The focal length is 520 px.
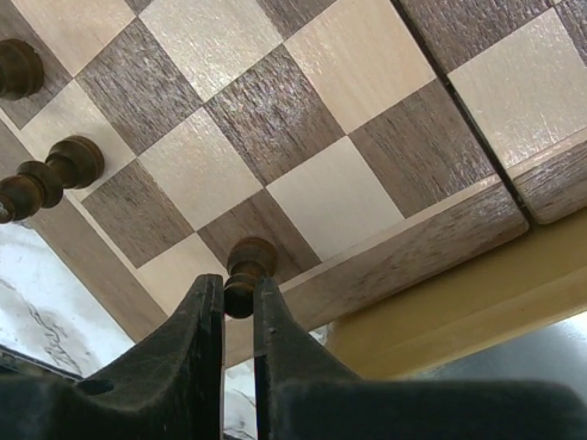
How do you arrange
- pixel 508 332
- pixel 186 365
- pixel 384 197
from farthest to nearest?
pixel 384 197 → pixel 508 332 → pixel 186 365

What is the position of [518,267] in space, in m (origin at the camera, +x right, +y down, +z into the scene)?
(0.061, 0.013, 0.146)

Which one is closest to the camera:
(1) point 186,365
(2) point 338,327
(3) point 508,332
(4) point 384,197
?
(1) point 186,365

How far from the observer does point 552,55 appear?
5.10 inches

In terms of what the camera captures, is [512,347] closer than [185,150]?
No

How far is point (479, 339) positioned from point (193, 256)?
93 millimetres

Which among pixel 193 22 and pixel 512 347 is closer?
pixel 193 22

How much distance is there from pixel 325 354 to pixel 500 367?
0.134m

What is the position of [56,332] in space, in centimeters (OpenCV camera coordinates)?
(-11.3, 5.4, 23.9)

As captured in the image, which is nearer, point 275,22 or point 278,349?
point 278,349

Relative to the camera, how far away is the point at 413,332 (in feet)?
0.492

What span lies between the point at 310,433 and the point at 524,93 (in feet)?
0.413

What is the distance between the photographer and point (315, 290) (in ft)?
0.562

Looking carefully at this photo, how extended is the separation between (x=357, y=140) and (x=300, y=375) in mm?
84

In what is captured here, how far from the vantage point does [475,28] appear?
13.0cm

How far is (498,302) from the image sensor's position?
0.456 feet

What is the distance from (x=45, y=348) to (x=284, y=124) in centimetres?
17.8

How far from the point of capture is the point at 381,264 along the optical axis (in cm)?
16.2

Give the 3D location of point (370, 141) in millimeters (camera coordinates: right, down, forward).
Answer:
(21, -22, 146)

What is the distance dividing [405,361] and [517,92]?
0.249ft

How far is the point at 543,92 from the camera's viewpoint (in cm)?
13.3

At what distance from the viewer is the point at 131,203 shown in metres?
0.171

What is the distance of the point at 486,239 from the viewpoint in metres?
0.153
